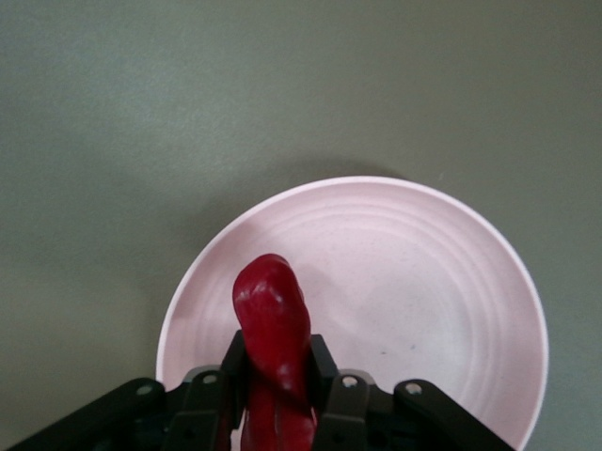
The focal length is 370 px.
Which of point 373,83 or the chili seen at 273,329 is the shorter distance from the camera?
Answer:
chili seen at 273,329
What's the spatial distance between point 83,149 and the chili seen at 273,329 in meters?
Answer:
0.142
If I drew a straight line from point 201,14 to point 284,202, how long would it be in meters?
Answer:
0.107
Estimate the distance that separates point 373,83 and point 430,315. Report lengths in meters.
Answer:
0.132
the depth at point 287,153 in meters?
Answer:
0.197
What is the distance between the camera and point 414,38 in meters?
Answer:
0.196
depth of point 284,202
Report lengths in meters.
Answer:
0.179
